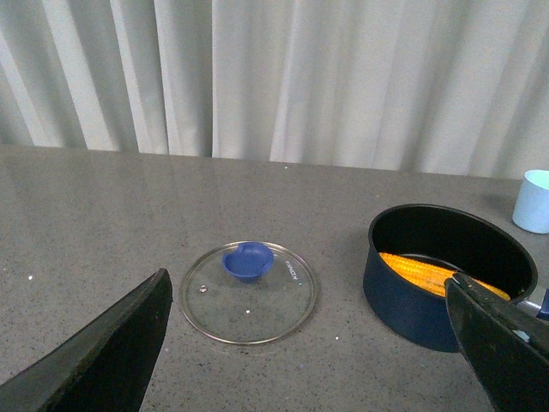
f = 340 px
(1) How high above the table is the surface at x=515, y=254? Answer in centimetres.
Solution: Its height is 7.5 centimetres.
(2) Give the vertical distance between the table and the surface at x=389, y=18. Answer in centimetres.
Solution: Its height is 28.4 centimetres.
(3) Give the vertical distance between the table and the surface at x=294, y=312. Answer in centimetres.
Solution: Its height is 0.0 centimetres.
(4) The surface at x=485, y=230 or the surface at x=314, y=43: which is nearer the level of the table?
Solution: The surface at x=485, y=230 is lower.
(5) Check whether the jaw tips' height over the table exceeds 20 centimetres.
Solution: yes
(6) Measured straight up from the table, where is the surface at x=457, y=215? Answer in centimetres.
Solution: Its height is 8.1 centimetres.
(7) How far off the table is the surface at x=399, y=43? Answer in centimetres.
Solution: Its height is 24.5 centimetres.
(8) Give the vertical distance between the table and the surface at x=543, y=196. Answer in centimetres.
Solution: It's 6.5 centimetres up.
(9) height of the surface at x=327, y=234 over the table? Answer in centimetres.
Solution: It's 0.0 centimetres up.
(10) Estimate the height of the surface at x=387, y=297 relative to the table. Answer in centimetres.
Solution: Its height is 4.1 centimetres.
